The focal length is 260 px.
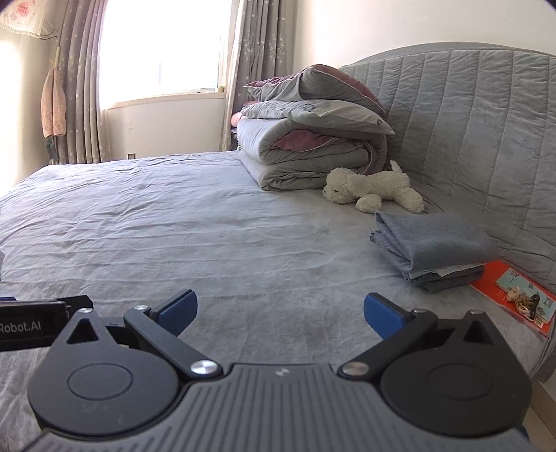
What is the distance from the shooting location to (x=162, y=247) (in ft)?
1.685

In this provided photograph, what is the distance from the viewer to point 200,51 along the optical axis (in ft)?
7.095

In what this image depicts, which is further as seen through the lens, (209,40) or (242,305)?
(209,40)

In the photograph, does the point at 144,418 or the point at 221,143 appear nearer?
the point at 144,418

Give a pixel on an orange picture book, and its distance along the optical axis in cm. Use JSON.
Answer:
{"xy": [491, 283], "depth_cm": 40.8}

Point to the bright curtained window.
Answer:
(160, 52)

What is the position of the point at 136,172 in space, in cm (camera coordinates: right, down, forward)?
(-71.6, -28.8, 112.1)

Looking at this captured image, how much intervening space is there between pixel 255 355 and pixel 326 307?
13.9 centimetres

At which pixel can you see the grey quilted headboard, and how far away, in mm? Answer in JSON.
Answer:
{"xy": [486, 139], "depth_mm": 549}

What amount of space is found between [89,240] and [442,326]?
0.679 m

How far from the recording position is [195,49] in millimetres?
2134

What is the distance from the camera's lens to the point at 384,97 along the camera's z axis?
1.025 meters

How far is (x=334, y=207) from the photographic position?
739mm

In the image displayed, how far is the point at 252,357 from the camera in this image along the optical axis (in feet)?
0.937

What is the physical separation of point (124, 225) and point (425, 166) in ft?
3.198

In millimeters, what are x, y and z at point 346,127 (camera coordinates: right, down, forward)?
(230, -355, 820)

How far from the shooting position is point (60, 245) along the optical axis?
47.0cm

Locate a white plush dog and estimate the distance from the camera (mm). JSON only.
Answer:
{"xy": [375, 187], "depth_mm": 758}

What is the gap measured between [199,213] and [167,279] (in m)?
0.301

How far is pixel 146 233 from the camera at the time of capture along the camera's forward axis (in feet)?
1.845

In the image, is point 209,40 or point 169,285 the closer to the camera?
point 169,285
